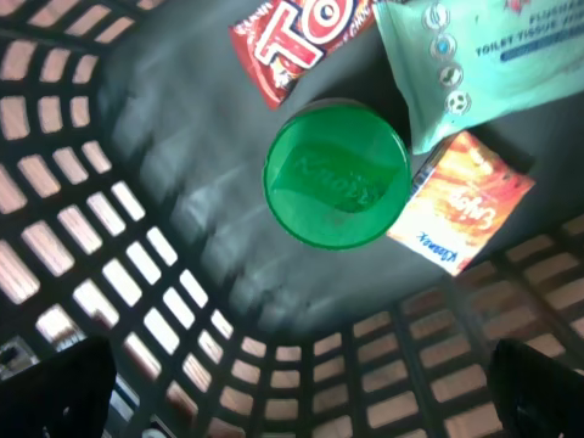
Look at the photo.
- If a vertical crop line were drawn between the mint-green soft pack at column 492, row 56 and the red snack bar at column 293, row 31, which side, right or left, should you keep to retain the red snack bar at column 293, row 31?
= left
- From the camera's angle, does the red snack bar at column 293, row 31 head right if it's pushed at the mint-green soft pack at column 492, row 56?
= yes
